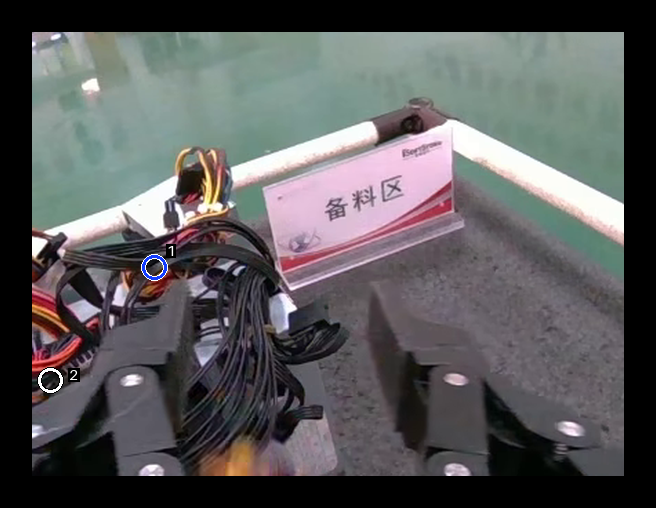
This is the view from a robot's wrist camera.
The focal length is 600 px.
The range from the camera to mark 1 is 0.298 meters.
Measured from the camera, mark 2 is 0.286 meters away.
